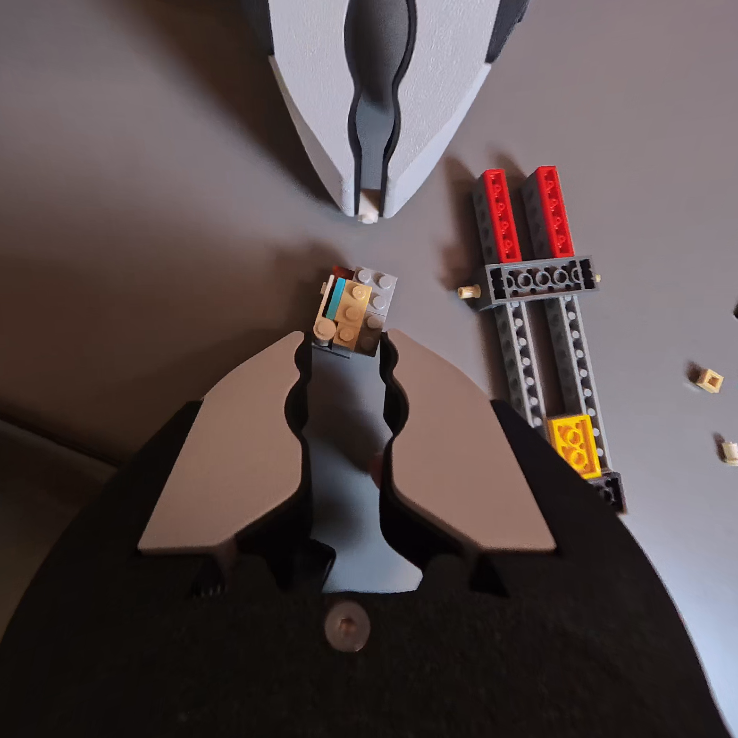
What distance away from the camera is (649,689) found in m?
0.05

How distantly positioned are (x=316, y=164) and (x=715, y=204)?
20.1 cm

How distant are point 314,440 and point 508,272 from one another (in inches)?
4.09

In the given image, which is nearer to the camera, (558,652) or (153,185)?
(558,652)

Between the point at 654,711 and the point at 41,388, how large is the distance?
17.6 cm

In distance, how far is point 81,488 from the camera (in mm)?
121

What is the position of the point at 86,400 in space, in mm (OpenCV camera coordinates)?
(-103, 11, 133)

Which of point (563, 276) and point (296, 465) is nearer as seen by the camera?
point (296, 465)

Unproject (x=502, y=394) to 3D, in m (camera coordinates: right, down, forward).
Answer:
(0.056, 0.010, 0.166)

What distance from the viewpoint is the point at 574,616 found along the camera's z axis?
5.7 centimetres

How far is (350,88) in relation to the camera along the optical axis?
0.11 m

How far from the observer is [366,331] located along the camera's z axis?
137 millimetres

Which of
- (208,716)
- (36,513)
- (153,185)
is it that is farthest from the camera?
(153,185)

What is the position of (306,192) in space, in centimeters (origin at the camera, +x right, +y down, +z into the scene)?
(-2.7, -7.4, 15.6)

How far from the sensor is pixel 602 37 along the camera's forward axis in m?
0.19

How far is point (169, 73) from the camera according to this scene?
0.487 ft

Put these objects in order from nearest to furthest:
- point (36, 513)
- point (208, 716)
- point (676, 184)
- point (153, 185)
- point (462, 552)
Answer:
point (208, 716)
point (462, 552)
point (36, 513)
point (153, 185)
point (676, 184)

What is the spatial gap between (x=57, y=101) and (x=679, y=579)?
1.058 ft

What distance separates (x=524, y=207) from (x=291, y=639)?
18.6cm

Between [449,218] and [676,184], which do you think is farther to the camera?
[676,184]

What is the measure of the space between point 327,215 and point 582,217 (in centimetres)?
11.9

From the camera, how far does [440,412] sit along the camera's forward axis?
92 millimetres

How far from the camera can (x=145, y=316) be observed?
0.14 metres
